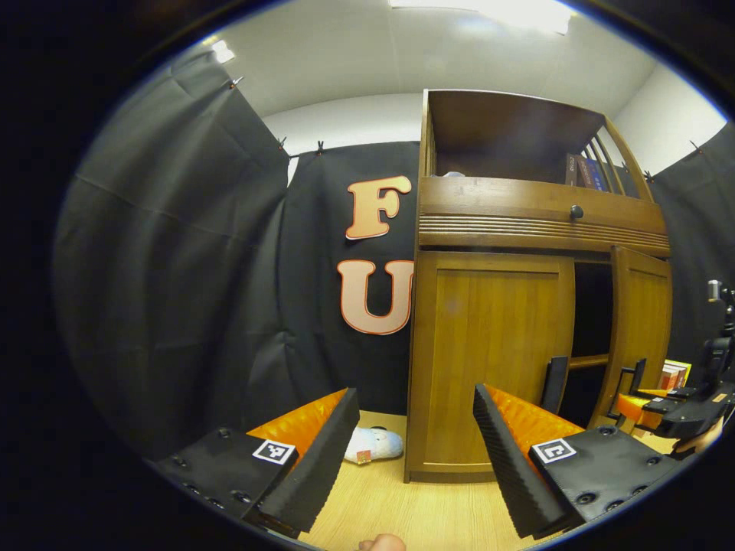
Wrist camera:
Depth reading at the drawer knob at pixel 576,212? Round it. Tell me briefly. Around 0.28 metres.
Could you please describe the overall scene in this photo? A wooden cabinet stands on a light wood-look surface, with black cloth hung around it and two large letters on the cloth to its left. A pale soft toy lies near the cabinet's base, and some books are on its upper shelf. Two black and orange gripper fingers reach in from the bottom, and another dark device is visible at the right edge.
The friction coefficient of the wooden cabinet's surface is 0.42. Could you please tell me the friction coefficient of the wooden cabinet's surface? It is 0.42.
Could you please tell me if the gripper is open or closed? It is open.
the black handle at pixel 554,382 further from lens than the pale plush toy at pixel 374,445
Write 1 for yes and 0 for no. 0
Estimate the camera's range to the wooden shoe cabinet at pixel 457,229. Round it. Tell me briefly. About 0.36 metres.
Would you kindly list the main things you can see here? I can see a wooden cabinet, books, two large letters, black cloth, a pale soft toy and black and orange gripper fingers.
